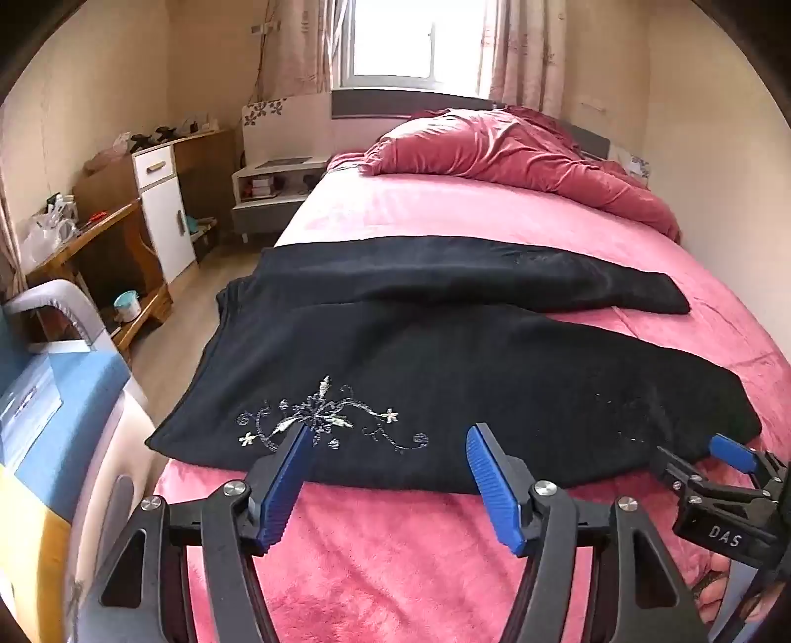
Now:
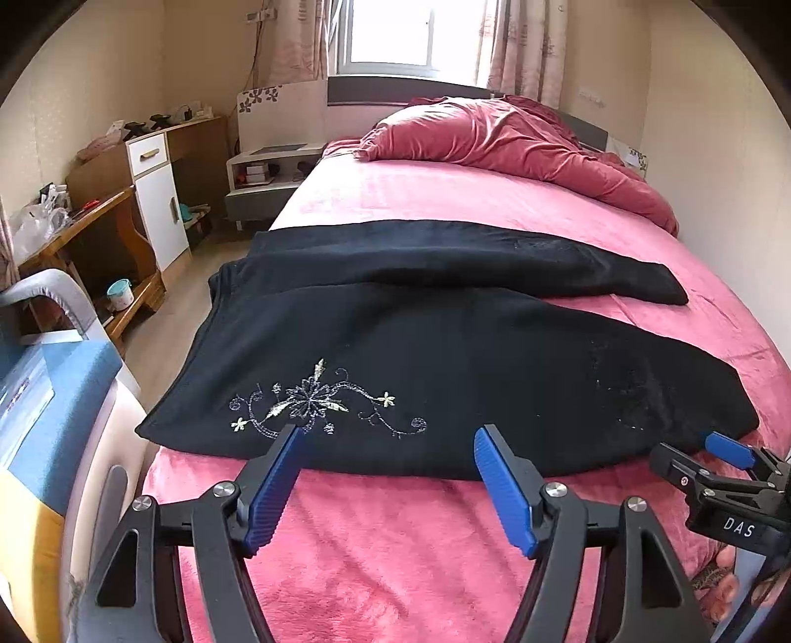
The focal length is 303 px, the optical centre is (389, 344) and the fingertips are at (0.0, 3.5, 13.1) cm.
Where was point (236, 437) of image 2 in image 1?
[244, 451]
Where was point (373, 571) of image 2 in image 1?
[375, 580]
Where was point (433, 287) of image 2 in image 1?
[438, 303]
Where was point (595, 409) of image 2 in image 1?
[595, 422]
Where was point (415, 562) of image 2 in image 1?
[416, 572]
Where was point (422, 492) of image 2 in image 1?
[424, 505]
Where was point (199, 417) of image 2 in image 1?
[208, 431]
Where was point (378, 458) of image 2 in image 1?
[382, 472]
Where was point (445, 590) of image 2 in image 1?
[445, 599]
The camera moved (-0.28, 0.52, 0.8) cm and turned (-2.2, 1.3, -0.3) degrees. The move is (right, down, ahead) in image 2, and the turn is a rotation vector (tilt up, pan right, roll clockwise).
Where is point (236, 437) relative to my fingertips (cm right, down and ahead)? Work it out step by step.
Same point in image 1: (244, 451)
Lens distortion: too large to triangulate
Depth by eye ≈ 21.3 cm
Right of the camera ≈ -12.2 cm
Down from the camera ≈ 7.5 cm
From the fingertips = (right, down, depth) - fingertips = (-12.2, 7.5, 21.3) - (0.0, 3.5, 13.1) = (-12.2, 4.0, 8.2) cm
Is that point where the fingertips would close? no
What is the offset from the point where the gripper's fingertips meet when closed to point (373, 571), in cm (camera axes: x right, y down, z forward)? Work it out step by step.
Same point in image 1: (375, 580)
Lens distortion: too large to triangulate
Depth by eye ≈ 15.8 cm
Right of the camera ≈ -1.0 cm
Down from the camera ≈ 14.9 cm
From the fingertips = (right, down, depth) - fingertips = (-1.0, 14.9, 15.8) - (0.0, 3.5, 13.1) = (-1.0, 11.4, 2.7) cm
Is that point where the fingertips would close? no
